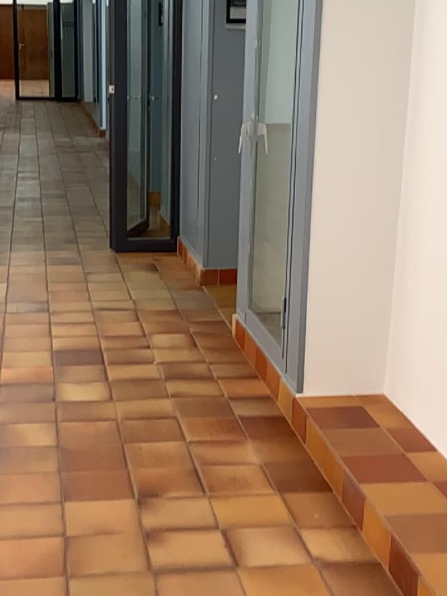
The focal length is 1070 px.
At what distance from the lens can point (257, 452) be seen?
13.3 ft

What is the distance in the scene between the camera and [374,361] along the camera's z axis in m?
4.47

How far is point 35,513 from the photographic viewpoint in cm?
349

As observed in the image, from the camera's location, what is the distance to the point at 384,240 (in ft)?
14.3

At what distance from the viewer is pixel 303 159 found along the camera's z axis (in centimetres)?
436

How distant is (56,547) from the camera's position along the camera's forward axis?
10.7 ft

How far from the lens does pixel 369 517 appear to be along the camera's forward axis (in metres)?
3.40

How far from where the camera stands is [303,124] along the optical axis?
438cm

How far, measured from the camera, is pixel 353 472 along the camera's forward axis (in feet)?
12.3
